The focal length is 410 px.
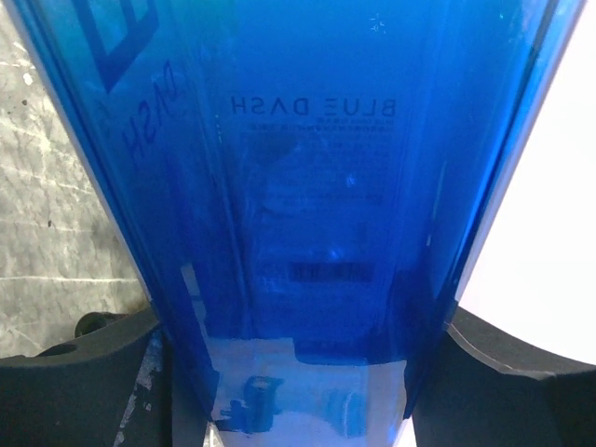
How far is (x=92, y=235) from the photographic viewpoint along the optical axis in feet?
1.212

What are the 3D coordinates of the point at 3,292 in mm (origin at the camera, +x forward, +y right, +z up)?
(292, -203, -48)

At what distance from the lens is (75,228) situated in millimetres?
350

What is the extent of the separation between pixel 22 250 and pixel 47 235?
22 mm

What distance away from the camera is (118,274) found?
40.7cm

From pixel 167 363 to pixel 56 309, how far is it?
0.360 meters

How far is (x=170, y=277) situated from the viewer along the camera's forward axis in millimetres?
86

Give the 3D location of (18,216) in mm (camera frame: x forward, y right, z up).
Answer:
(299, -197, 5)

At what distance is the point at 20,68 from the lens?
29.1 cm

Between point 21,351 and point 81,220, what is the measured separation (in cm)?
35.8

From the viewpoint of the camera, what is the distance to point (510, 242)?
61.0 centimetres

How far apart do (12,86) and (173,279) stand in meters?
0.280

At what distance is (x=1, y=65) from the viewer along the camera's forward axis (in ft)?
0.910

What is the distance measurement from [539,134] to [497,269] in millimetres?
220

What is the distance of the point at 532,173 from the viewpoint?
0.566 m

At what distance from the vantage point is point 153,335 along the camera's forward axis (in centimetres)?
9.3

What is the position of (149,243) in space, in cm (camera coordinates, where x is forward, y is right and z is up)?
(8.1, -2.9, -0.4)
